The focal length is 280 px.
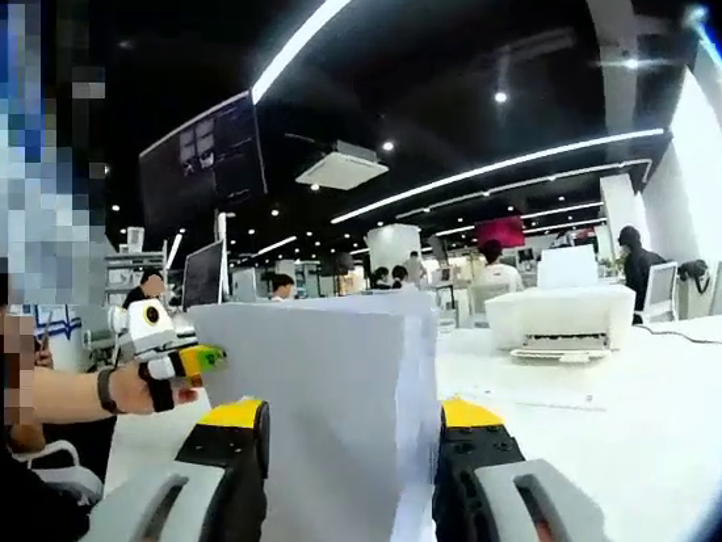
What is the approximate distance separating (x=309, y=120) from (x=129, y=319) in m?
2.98

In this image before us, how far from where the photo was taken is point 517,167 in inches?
152.11

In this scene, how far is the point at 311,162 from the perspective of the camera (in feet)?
10.76

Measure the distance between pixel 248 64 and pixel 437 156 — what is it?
280.4 centimetres

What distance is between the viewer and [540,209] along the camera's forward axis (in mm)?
5043

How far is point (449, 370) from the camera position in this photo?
593 mm

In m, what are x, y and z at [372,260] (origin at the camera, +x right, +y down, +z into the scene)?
(0.218, -0.205, 5.407)

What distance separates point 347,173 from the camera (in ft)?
11.45

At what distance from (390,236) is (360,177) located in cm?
200.7

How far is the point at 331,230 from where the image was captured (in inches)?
211.18

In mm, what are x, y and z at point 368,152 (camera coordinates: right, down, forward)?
(101, -1483, 3255)

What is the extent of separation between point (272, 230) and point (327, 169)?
241.7 centimetres

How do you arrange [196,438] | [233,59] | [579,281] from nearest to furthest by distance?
[196,438]
[579,281]
[233,59]

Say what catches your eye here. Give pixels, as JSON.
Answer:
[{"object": "table", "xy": [637, 393]}]

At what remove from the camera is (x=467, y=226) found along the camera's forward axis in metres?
5.75

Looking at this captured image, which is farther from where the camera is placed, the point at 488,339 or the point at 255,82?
the point at 255,82

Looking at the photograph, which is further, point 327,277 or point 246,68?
point 327,277

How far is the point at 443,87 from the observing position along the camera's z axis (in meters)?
2.25
